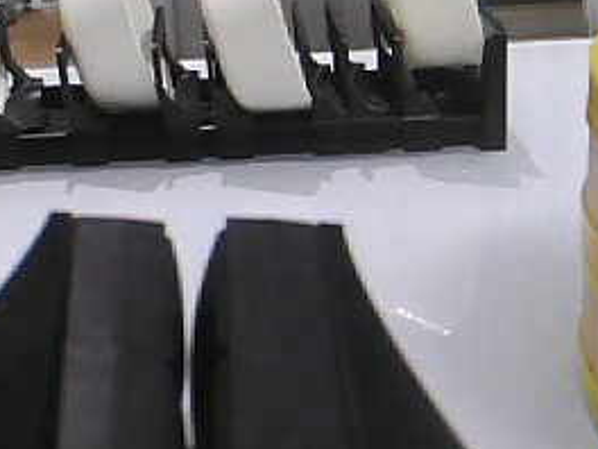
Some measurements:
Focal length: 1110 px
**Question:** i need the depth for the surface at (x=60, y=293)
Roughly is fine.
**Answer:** About 10 centimetres

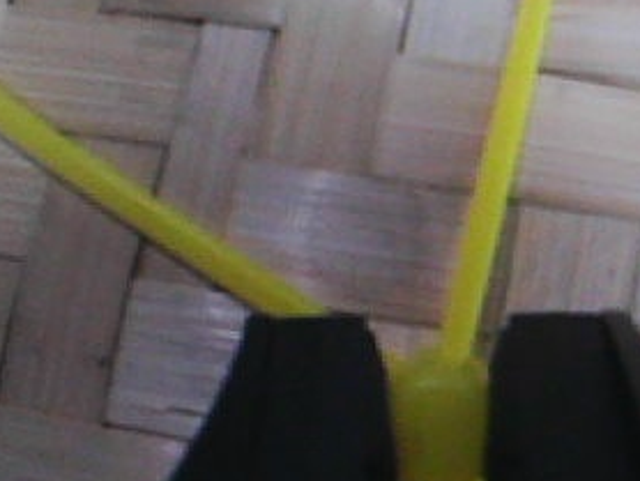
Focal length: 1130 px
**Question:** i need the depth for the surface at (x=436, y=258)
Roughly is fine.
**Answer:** About 14 centimetres

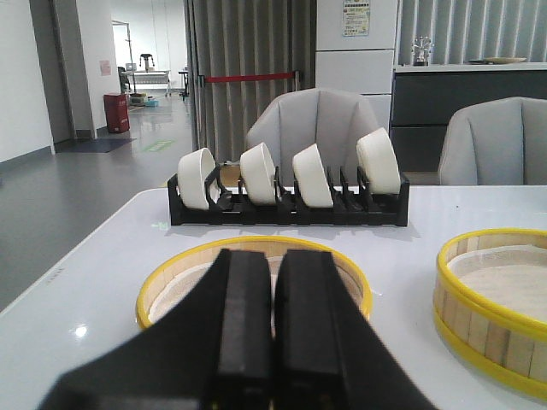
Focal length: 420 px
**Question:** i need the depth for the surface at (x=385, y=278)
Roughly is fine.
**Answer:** About 54 centimetres

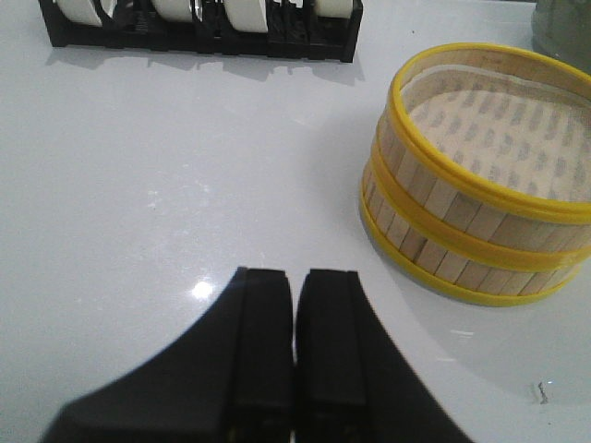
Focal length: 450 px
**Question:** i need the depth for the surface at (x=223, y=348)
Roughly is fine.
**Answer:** About 8 centimetres

